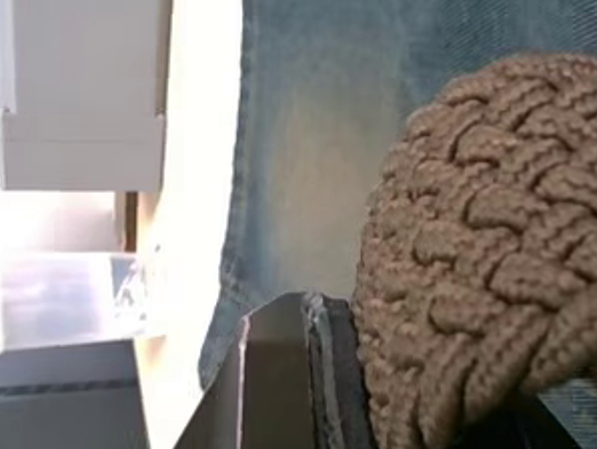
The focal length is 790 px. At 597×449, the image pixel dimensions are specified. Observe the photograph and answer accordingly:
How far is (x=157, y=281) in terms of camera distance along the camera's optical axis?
624 millimetres

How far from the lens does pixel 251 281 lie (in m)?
0.391

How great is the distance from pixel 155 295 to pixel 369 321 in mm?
557

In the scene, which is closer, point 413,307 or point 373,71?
point 413,307

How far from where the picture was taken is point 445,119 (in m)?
0.072

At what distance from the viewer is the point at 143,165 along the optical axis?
0.598 meters

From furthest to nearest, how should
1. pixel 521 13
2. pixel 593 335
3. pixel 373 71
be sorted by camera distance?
pixel 373 71, pixel 521 13, pixel 593 335

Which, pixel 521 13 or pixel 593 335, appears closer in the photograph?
pixel 593 335

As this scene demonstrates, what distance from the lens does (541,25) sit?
0.162 m

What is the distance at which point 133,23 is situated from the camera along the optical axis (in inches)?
21.90

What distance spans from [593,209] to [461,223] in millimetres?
10

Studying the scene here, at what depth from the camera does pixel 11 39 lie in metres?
0.543

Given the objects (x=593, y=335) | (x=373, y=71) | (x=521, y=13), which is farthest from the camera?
(x=373, y=71)

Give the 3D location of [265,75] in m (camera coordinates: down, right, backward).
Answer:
(-0.064, -0.014, -0.344)

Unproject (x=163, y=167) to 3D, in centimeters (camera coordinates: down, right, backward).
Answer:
(-4.3, -10.3, -60.3)

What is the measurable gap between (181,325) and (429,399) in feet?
1.799

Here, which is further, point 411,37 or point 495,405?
point 411,37

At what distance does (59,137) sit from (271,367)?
54.1 cm

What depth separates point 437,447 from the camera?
5.9 cm

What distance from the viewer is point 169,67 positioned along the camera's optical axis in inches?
22.24

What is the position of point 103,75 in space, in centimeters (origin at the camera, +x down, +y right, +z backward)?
(-10.5, -13.9, -56.6)

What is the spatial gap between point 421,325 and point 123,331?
1.878 feet
